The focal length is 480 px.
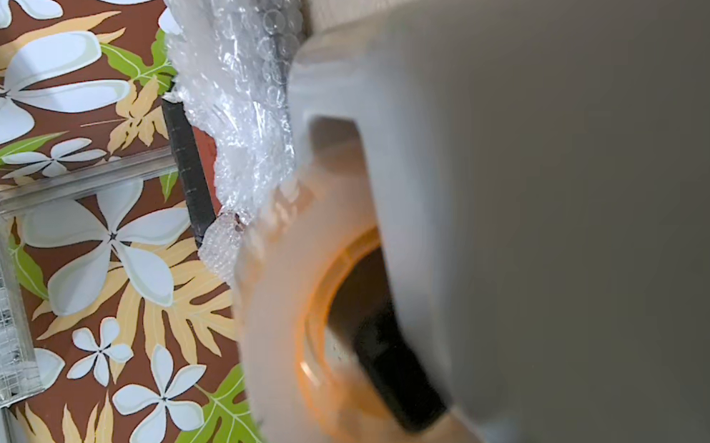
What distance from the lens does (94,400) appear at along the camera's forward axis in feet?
2.643

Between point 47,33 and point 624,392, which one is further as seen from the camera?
point 47,33

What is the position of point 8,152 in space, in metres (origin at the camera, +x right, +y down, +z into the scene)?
(-0.487, -0.093, 0.669)

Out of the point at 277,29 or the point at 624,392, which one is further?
the point at 277,29

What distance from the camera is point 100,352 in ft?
2.687

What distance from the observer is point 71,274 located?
824 mm

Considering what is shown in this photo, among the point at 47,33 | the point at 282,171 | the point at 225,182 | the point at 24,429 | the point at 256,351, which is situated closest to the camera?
the point at 256,351

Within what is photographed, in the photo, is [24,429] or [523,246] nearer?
[523,246]

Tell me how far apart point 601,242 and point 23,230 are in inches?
37.74

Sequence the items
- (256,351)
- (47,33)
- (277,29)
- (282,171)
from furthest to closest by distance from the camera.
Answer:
(47,33)
(282,171)
(277,29)
(256,351)

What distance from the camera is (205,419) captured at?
0.850 meters

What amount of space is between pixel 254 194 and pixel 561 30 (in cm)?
22.1

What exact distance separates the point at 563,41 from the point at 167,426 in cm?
91.2

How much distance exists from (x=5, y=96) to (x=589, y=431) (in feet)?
2.147

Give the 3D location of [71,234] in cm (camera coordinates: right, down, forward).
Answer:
(-48.9, 1.8, 83.4)

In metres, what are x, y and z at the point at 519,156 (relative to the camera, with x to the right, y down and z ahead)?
(0.017, -0.006, 0.048)

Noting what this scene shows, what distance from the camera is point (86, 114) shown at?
0.645 meters

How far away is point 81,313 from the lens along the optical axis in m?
0.820

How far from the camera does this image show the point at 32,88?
54.2 centimetres

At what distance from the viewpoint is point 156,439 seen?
0.825 m

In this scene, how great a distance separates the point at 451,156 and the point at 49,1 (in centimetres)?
50.3

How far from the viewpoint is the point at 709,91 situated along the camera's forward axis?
0.053 metres

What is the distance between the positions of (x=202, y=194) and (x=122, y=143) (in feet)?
0.895
